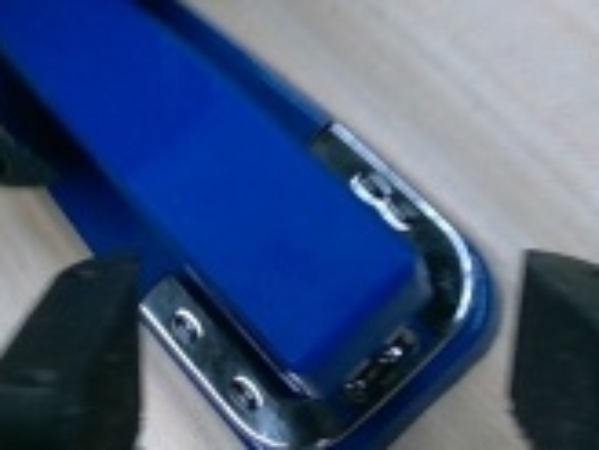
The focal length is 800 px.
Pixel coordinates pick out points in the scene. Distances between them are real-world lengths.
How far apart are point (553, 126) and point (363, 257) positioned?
0.257ft

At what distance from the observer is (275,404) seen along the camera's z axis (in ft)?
0.461

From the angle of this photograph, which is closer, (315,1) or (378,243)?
(378,243)

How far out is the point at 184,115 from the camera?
0.121 metres

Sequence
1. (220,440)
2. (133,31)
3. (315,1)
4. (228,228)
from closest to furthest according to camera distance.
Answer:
(228,228) < (133,31) < (220,440) < (315,1)

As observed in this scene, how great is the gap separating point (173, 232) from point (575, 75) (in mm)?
99

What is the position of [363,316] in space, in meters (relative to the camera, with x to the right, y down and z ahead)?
(0.008, 0.012, 0.104)

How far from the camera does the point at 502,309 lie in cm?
15.5

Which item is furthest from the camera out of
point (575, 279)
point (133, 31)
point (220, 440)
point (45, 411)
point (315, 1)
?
point (315, 1)

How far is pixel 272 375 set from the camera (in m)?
0.142

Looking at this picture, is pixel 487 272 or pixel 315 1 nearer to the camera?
pixel 487 272

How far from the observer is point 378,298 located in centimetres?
10.4

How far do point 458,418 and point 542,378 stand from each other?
0.213 ft

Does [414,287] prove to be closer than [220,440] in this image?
Yes

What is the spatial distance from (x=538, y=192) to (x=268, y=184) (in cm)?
7.2

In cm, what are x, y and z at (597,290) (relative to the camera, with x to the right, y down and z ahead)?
(3.2, 0.7, 8.6)

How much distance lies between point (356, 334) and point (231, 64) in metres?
0.087

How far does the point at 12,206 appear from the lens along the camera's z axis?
0.186 metres

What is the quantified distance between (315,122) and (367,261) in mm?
62

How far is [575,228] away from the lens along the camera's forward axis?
0.158 metres

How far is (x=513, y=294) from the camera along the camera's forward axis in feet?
0.512

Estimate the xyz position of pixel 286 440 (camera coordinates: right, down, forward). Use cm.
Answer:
(-0.2, 3.8, 13.8)

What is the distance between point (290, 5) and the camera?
189mm
